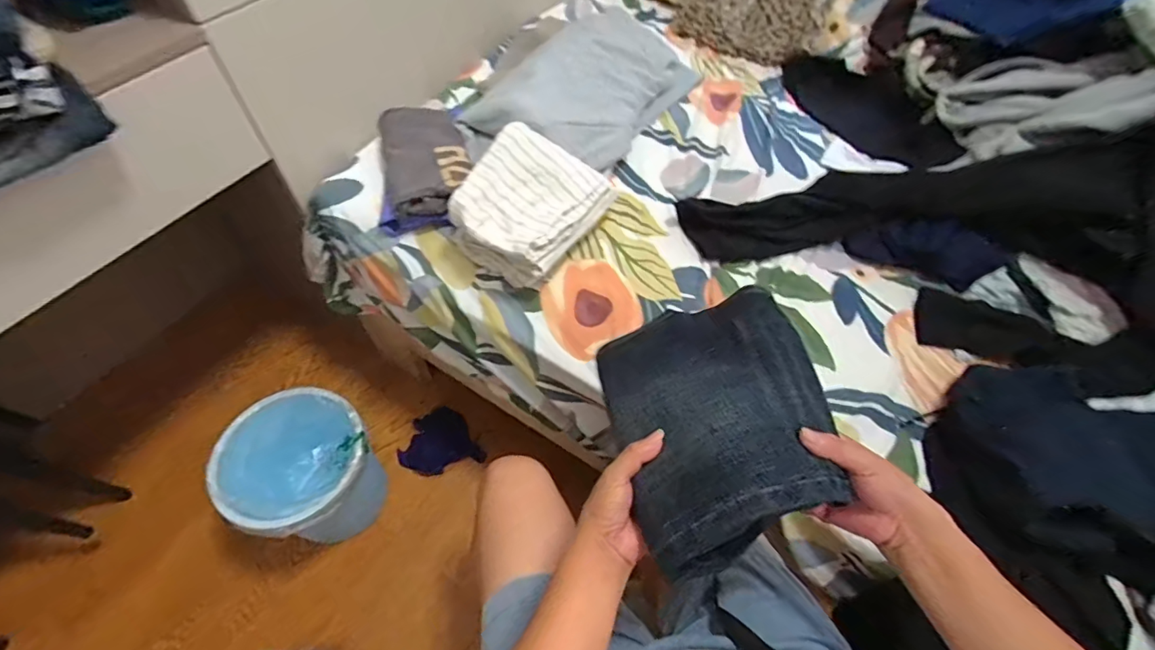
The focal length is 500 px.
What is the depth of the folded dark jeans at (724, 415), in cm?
45.9
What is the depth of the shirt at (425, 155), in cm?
79.1
